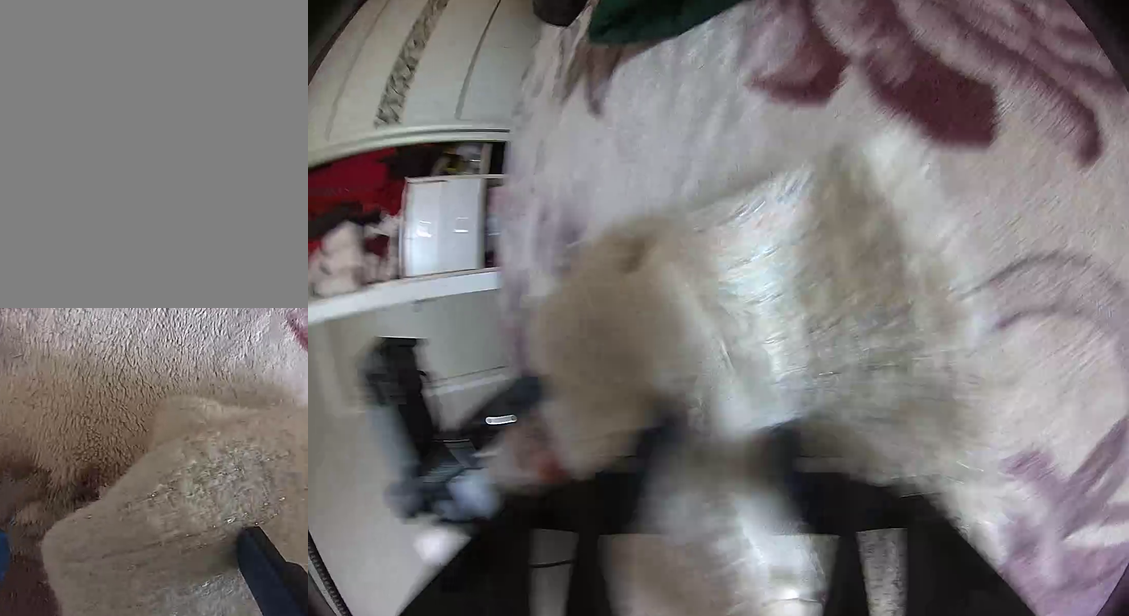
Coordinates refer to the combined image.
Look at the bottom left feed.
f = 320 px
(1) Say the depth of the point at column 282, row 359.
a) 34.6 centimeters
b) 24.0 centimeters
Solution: b
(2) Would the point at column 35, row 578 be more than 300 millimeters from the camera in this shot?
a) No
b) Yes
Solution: a
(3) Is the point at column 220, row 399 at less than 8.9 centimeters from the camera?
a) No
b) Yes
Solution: a
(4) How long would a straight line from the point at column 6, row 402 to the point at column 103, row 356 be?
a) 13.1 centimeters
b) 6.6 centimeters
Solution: b
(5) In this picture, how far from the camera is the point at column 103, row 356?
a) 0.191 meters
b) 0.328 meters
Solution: a
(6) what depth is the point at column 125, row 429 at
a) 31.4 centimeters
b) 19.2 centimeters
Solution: b
